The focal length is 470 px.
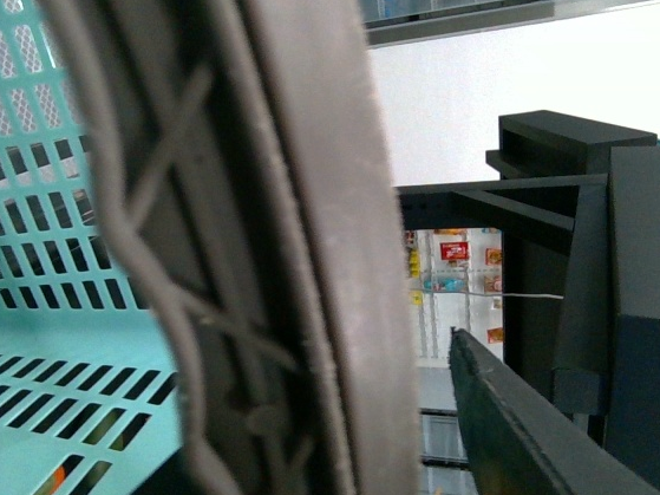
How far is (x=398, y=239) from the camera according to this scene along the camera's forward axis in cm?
7.2

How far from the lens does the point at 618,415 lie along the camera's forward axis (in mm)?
268

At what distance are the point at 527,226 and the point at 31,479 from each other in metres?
0.499

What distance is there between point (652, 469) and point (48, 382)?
0.351 m

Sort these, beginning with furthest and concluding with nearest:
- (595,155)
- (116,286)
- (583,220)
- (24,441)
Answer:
(595,155), (583,220), (116,286), (24,441)

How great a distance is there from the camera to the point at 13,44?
22.1cm

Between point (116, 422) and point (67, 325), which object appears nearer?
point (116, 422)

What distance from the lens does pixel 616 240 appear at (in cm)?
33.3

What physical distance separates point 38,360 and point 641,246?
1.306ft

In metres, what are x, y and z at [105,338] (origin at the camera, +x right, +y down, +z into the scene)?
(-0.139, 0.056, 0.291)

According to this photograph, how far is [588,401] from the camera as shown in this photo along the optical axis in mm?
278

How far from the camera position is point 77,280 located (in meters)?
0.284

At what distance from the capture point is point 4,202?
266 mm

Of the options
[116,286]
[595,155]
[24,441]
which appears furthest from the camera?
[595,155]

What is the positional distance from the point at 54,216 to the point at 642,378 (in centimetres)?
34.1

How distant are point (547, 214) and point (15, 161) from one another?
493mm

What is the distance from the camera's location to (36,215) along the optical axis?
27.0cm

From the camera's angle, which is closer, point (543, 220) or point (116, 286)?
point (116, 286)

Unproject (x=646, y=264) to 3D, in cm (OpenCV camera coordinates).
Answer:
(20.2, 1.1, 29.7)

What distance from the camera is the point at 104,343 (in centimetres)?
29.0

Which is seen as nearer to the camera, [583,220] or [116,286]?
[116,286]

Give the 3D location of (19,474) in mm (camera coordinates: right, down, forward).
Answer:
(-140, 102, 212)

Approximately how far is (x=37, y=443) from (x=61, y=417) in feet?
0.051
